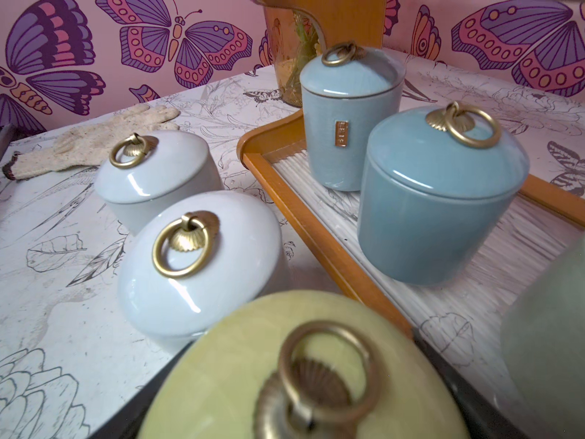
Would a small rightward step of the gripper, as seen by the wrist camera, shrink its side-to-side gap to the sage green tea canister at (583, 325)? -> yes
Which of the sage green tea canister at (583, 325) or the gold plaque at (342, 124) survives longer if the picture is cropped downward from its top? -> the sage green tea canister
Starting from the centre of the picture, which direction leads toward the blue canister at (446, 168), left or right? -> right
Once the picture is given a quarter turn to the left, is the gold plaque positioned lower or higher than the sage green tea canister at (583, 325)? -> lower
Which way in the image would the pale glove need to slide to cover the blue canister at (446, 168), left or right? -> right
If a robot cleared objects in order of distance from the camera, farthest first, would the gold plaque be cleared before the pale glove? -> no
